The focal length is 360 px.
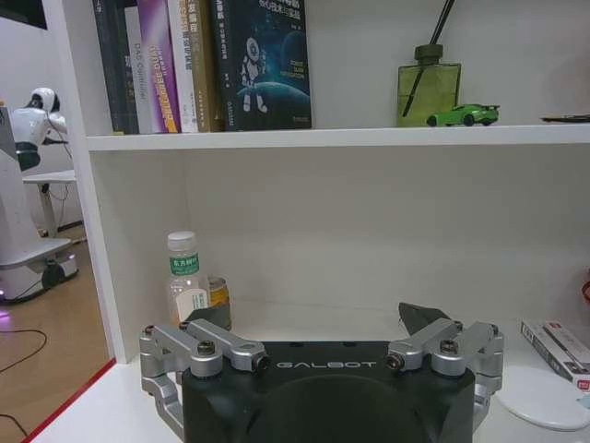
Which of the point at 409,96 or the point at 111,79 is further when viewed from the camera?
the point at 409,96

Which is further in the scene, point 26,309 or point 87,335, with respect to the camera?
point 26,309

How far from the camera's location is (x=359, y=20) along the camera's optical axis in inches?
22.58

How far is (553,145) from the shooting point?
566 millimetres

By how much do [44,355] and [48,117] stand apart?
1.77 m

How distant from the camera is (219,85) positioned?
46.5cm

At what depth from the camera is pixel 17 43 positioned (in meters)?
3.62

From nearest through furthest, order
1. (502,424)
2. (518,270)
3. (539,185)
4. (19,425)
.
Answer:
(502,424)
(539,185)
(518,270)
(19,425)

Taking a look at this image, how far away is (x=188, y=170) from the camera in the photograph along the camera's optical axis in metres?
0.71

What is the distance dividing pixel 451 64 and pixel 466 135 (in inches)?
9.34

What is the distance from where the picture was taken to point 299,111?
58.6 centimetres

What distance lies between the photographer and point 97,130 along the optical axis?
48.7 cm

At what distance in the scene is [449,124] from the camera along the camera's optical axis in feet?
1.38

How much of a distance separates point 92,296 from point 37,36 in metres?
3.24

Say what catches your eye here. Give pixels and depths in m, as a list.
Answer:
- car (463, 115): 0.404 m

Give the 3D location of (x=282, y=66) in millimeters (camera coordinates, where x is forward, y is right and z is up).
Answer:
(543, -21, 239)

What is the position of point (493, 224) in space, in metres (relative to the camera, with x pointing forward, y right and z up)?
(0.614, 0.335, 0.003)

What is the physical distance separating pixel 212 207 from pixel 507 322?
1.911 ft
